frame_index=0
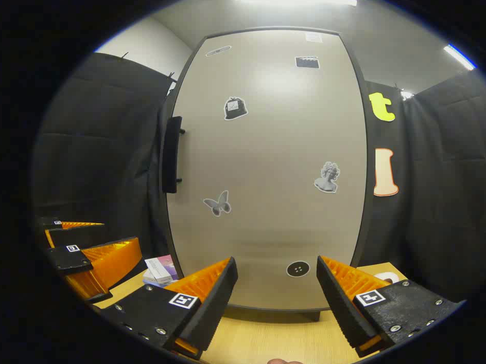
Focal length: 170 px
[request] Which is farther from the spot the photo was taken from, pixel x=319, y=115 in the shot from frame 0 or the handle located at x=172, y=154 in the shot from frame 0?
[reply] the handle located at x=172, y=154 in the shot from frame 0
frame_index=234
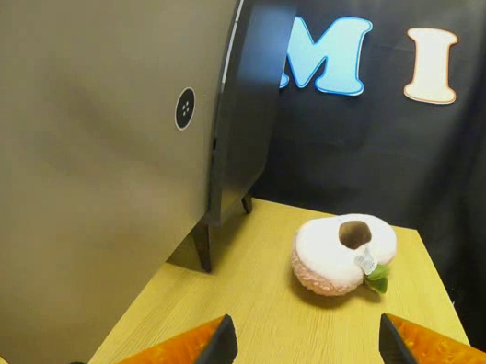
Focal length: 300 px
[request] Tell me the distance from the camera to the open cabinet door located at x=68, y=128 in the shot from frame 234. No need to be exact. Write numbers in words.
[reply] one hundred forty-one millimetres
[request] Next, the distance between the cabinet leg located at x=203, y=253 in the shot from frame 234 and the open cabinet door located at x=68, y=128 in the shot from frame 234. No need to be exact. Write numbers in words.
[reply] three hundred seventy-two millimetres
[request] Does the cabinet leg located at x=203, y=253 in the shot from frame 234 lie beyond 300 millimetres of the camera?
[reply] yes
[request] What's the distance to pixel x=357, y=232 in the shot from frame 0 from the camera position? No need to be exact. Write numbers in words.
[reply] one hundred ninety-nine millimetres
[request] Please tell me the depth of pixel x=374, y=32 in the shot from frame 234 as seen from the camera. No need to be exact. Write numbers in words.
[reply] seven hundred one millimetres
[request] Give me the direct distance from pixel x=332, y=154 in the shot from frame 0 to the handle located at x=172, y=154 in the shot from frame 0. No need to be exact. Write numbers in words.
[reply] two hundred forty-nine millimetres
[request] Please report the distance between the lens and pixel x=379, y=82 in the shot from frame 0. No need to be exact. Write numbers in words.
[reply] five hundred eighty-three millimetres
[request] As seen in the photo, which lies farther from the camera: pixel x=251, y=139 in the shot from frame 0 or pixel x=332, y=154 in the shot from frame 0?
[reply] pixel x=251, y=139 in the shot from frame 0
